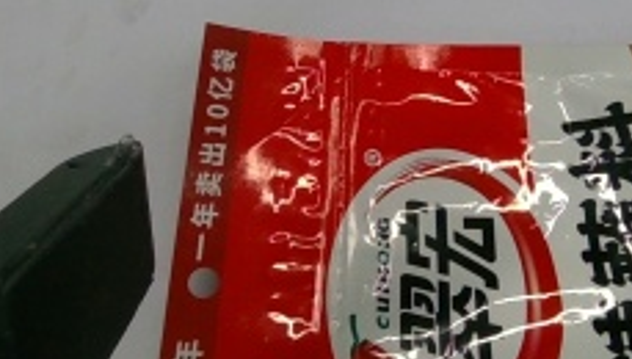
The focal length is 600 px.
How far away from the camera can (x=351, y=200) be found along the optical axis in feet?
0.578

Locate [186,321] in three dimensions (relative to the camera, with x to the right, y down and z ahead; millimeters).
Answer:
(-34, 37, 165)

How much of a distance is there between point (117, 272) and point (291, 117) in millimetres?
104

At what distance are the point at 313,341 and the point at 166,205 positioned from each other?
2.60 inches

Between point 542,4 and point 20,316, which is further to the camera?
point 542,4

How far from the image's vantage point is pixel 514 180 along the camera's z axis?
0.175 metres

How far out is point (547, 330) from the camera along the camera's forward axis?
159 millimetres

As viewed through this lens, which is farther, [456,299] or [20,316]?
[456,299]

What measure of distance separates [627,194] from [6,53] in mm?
221

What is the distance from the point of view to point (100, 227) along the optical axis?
0.081m

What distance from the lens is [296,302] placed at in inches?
6.56

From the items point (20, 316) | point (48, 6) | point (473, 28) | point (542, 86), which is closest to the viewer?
point (20, 316)

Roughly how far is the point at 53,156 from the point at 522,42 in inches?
6.53

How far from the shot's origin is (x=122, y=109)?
212 millimetres

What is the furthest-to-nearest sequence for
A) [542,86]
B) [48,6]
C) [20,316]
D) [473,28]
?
[48,6] → [473,28] → [542,86] → [20,316]

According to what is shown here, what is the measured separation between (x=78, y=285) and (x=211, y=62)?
11.8cm

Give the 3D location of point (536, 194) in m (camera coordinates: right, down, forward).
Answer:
(0.065, 0.004, 0.173)

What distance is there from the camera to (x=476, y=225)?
0.171 metres

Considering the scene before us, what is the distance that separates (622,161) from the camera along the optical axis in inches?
6.75

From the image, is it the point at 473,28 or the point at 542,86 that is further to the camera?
the point at 473,28

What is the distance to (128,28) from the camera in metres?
0.227

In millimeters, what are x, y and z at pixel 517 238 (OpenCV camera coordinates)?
(57, 17, 168)

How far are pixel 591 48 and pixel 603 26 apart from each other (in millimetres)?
24
